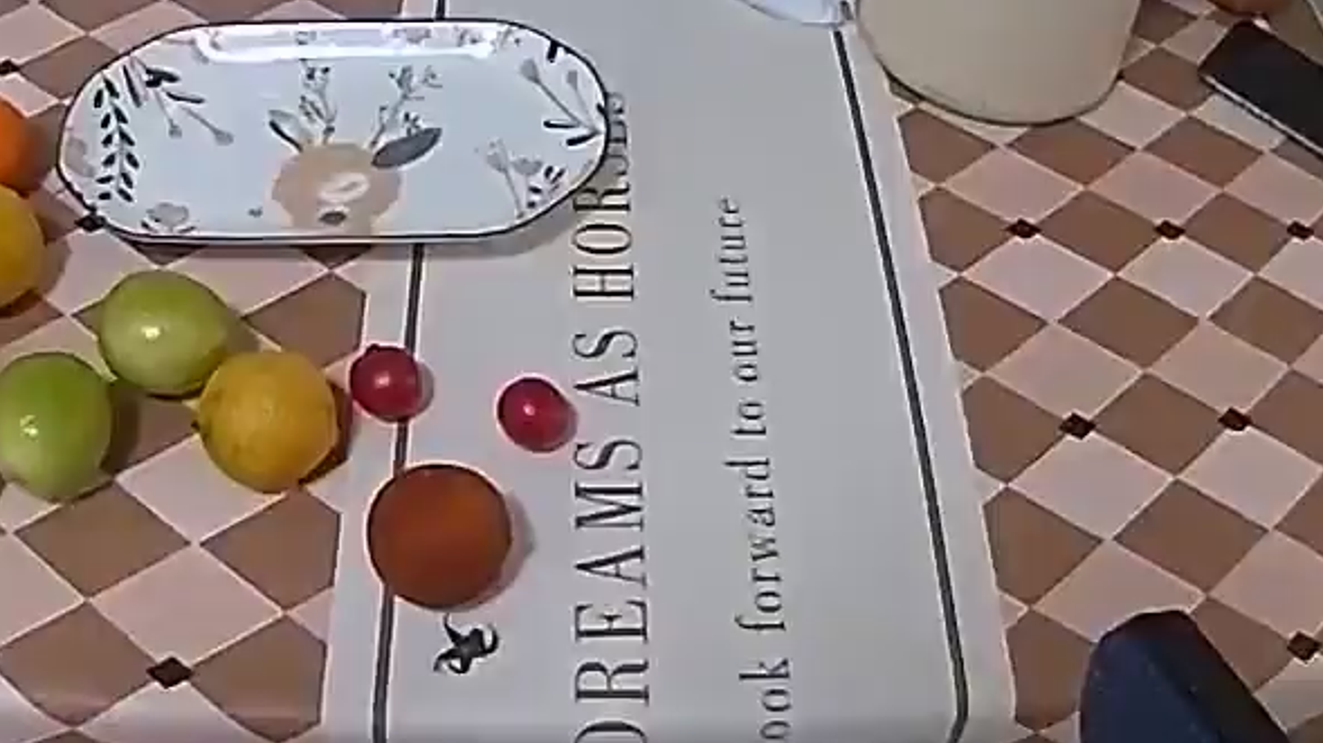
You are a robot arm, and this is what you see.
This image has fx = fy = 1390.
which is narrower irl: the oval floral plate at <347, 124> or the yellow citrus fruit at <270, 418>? yellow citrus fruit
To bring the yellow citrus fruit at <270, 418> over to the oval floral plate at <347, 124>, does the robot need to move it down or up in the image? up
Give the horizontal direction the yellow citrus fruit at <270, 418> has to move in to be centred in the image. right
